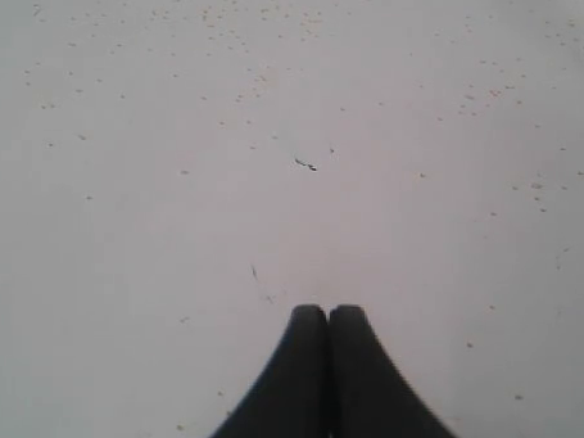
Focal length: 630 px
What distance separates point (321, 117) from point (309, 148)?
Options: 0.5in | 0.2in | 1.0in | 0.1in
1.0in
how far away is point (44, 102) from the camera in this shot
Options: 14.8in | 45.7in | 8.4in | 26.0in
14.8in
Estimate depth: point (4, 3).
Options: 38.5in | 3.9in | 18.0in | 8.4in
18.0in
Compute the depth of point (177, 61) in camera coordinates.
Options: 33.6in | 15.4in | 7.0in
15.4in
